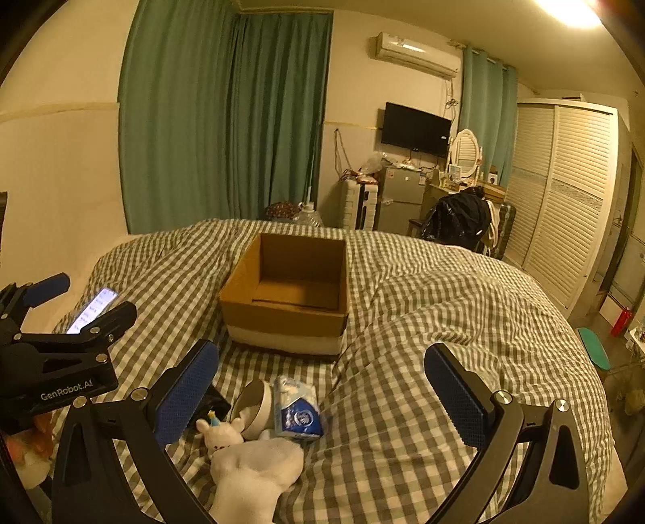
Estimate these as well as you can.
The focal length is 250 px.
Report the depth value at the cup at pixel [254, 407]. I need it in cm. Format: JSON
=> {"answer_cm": 26.4}
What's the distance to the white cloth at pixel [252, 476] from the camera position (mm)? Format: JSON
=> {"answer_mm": 142}
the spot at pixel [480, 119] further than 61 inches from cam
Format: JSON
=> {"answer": true}
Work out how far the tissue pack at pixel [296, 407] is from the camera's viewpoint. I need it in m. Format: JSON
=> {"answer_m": 0.250}
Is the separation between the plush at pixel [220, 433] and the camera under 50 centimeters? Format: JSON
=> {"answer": true}
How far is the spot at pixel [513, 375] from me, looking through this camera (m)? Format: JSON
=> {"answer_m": 0.326}
